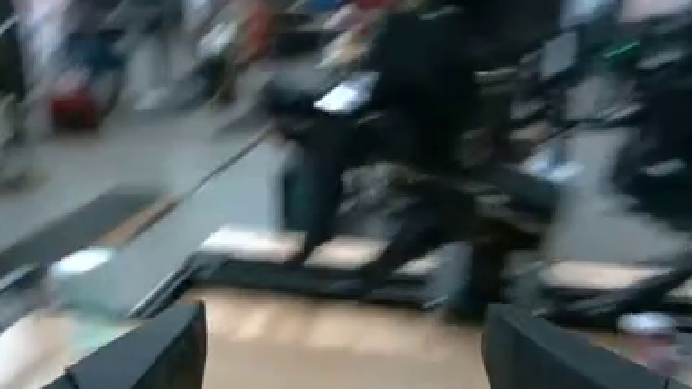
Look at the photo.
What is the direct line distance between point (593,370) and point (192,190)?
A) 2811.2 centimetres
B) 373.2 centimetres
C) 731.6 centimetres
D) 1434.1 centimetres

B

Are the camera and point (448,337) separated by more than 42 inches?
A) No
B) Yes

A

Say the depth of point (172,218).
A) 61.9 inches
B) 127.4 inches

B

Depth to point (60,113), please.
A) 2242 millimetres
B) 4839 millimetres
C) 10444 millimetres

B

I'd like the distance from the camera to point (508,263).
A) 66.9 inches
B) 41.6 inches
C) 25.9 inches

C

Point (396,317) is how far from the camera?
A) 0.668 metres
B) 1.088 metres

A

